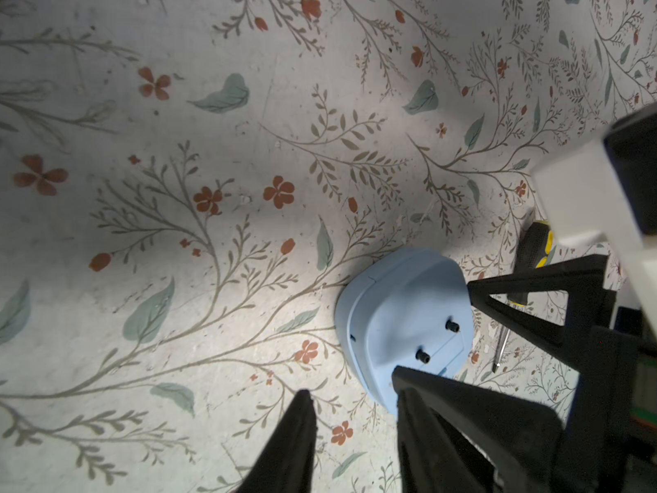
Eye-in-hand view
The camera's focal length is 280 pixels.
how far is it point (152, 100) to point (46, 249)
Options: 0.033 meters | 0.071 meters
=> 0.071 meters
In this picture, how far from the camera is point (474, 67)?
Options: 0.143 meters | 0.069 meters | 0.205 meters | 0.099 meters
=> 0.205 meters
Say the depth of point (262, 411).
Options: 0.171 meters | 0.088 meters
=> 0.171 meters
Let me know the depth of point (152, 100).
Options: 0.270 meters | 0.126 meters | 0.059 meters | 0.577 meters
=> 0.126 meters
